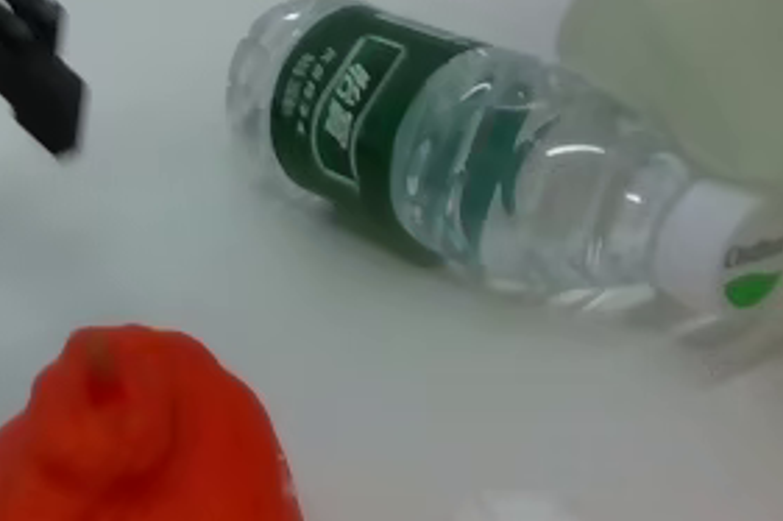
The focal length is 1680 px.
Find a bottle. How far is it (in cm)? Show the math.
Location: (477, 157)
Endpoints: (460, 270), (553, 68)
Size in pixels = √((553 - 460)² + (270 - 68)²) = 222 px
Actual size ≈ 6.0 cm
Depth = focal length × actual size / size in pixels = 1680 × 6.0 / 222 = 45.4 cm
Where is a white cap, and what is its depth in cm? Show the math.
Location: (725, 240)
Endpoints: (700, 311), (741, 190)
Size in pixels = √((741 - 700)² + (311 - 190)²) = 128 px
Actual size ≈ 3.1 cm
Depth = focal length × actual size / size in pixels = 1680 × 3.1 / 128 = 40.7 cm
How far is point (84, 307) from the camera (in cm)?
50.5
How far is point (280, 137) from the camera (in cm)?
50.7
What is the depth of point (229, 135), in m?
0.58
